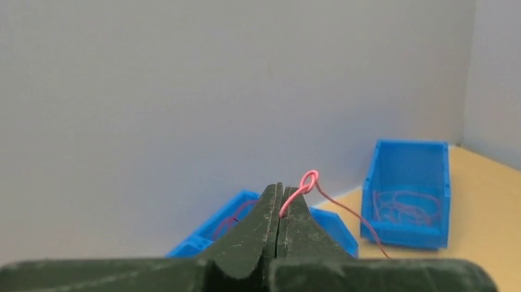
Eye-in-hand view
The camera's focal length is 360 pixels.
**Estimate depth: the blue divided bin at (x=405, y=191). In cm, please. Just the number.**
81.6

**I'm about to grab the blue divided bin at (x=405, y=191). How wide is it? In cm, please. Just the number.**
14.9

**distance from the blue divided bin at (x=405, y=191) to the blue plastic bin at (x=237, y=208)? In cm, please. Just the number.**
38.4

**What's the camera's distance to the blue plastic bin at (x=237, y=208)? In cm, please. Just the number.**
67.2

